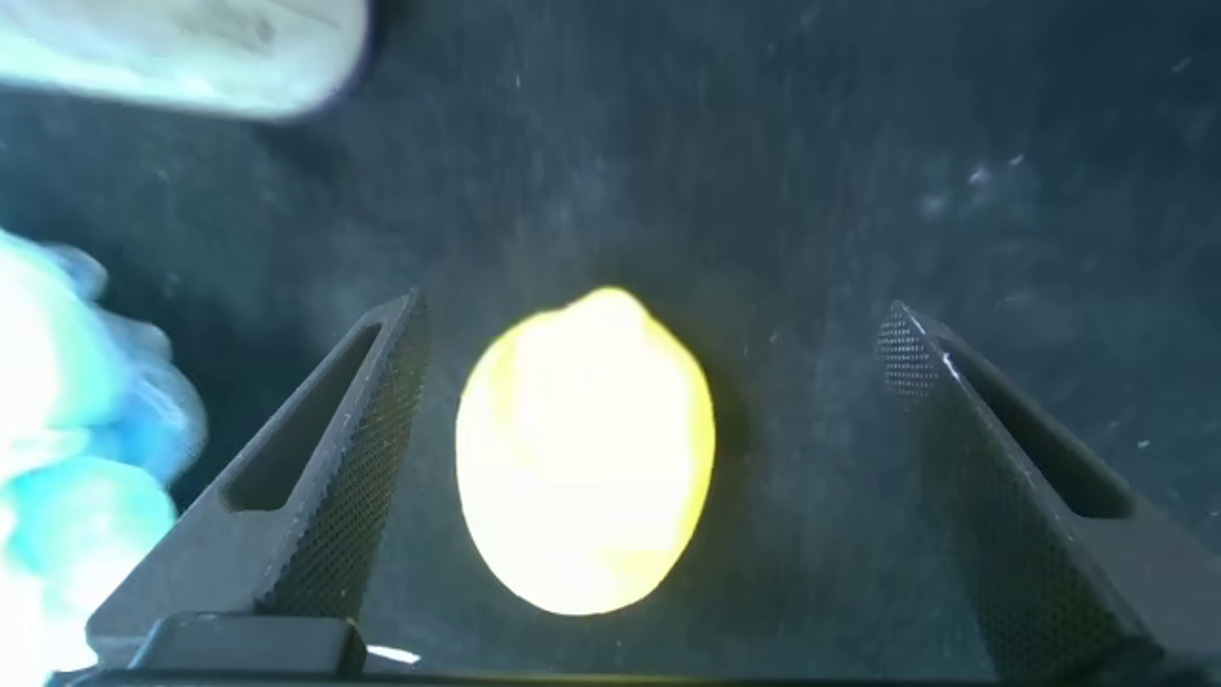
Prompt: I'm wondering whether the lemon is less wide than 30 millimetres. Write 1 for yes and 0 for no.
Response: 0

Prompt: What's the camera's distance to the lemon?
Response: 139 millimetres

